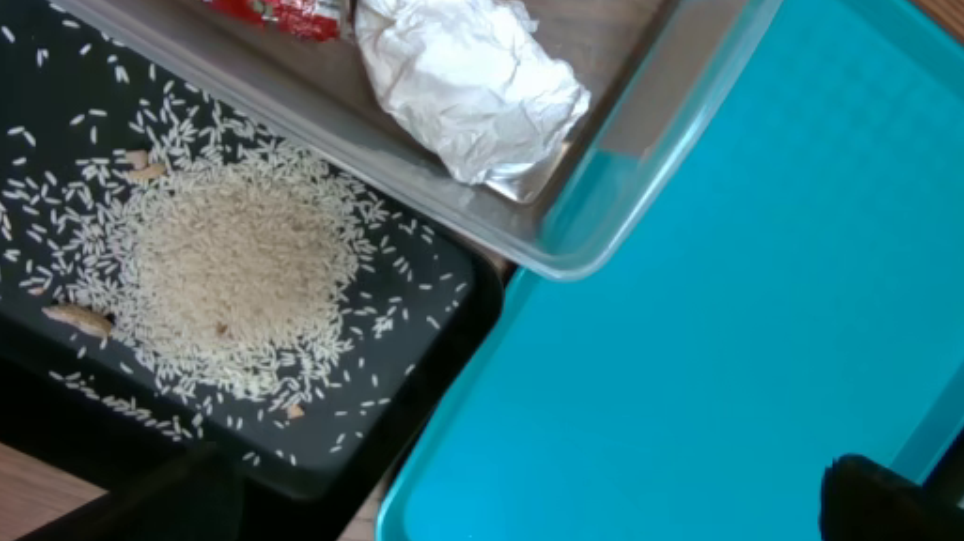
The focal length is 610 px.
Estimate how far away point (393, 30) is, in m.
0.248
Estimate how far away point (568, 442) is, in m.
0.354
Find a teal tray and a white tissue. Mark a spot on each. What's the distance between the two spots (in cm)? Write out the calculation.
Teal tray: at (797, 329), depth ~ 36.4 cm
White tissue: at (487, 100), depth ~ 25.7 cm
Gap in the image plane ~ 20.7 cm
Depth gap = 36.4 - 25.7 = 10.7 cm
Total distance = sqrt(gap in the image plane**2 + depth gap**2) = sqrt(20.7**2 + 10.7**2) = 23.3 cm
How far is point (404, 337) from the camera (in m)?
0.322
